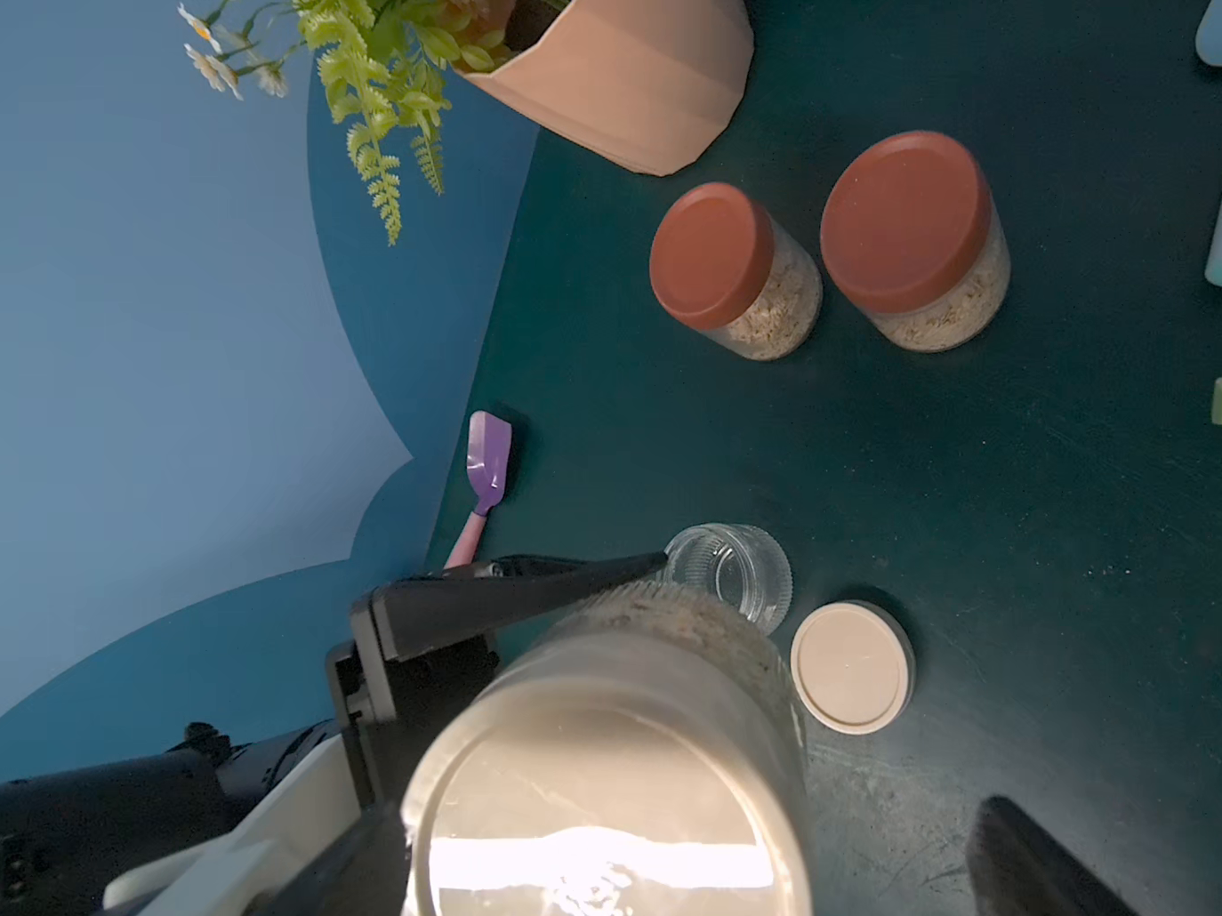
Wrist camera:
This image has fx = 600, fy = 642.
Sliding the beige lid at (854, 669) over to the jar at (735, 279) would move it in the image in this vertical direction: up.
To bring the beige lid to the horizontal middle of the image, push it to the left.
